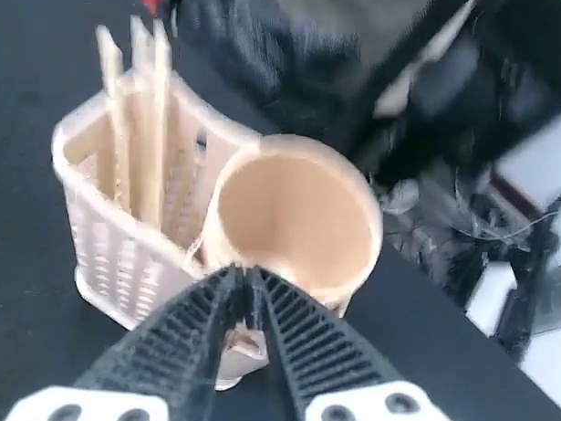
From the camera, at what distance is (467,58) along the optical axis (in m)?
0.787

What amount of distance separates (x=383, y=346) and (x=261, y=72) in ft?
1.565

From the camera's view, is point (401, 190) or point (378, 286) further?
point (401, 190)

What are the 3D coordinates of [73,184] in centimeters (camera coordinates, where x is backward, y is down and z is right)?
(-17.8, -1.1, -8.9)

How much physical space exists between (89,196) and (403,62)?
508mm

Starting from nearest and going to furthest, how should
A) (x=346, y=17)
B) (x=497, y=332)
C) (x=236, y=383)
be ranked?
(x=236, y=383), (x=346, y=17), (x=497, y=332)

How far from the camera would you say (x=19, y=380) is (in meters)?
0.271

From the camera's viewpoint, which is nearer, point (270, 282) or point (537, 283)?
point (270, 282)

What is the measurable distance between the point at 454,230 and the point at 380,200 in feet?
0.870

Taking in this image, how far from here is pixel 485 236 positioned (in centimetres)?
124.0

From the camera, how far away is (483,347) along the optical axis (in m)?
0.390

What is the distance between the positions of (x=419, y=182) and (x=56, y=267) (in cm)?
117.5

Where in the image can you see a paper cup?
(294, 213)

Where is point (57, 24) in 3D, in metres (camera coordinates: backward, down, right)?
(-0.407, -0.185, -0.222)

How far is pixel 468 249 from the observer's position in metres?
1.235

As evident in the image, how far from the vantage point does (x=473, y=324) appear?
0.398 meters

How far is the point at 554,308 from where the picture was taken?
921 millimetres

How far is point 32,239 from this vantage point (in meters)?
0.313

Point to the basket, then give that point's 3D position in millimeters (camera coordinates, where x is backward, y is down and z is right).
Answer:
(118, 236), at (-192, 12, -75)
